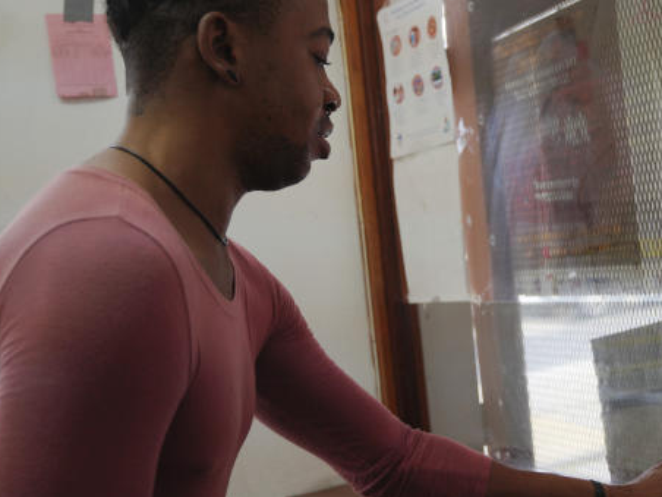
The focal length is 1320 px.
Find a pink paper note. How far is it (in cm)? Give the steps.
Location: (81, 57)
Edge pixels: (60, 15), (97, 97)
Size in the image = sqrt((97 - 60)^2 + (97 - 15)^2) = 90 px
Physical size: about 16.0 cm
Distance from the camera = focal length * physical size / size in the image = 1320 * 16.0 / 90 = 234.7 cm
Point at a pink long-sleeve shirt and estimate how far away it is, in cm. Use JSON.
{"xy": [110, 477], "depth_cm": 114.5}
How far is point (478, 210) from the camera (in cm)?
233.9
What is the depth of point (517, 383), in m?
2.334
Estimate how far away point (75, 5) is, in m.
2.358
